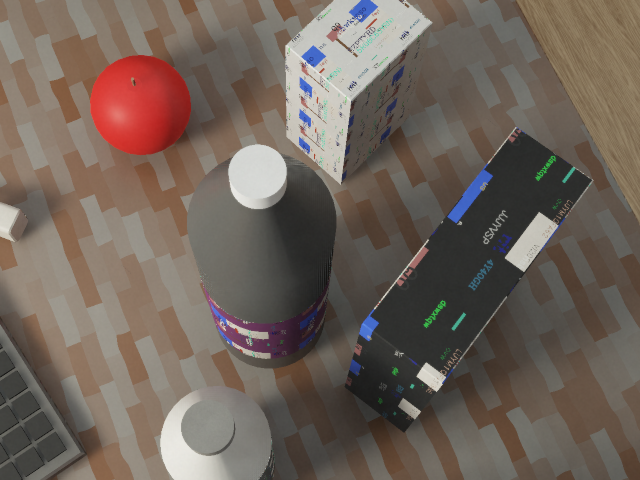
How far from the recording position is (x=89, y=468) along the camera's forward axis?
2.602 ft

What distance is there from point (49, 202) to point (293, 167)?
0.337 meters

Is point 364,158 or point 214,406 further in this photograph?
point 364,158

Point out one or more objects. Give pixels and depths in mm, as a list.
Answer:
- bottle [217, 437]: 585 mm

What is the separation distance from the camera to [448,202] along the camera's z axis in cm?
86.6

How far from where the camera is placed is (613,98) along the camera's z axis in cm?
190.3

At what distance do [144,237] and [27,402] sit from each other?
160 millimetres

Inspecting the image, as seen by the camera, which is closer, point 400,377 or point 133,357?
point 400,377

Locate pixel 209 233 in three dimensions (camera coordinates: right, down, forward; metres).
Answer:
(-0.062, -0.004, 0.586)

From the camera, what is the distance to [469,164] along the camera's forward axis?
0.877 meters

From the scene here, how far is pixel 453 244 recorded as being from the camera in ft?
2.052

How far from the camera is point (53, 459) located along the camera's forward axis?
781 millimetres

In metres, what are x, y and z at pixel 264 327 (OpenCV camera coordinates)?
(-0.036, 0.057, 0.682)

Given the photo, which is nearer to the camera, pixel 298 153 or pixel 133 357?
pixel 133 357

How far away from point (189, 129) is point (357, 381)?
26.8cm

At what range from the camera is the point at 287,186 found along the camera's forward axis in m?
0.556

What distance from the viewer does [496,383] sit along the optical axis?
821mm

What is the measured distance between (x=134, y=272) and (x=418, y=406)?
275 mm
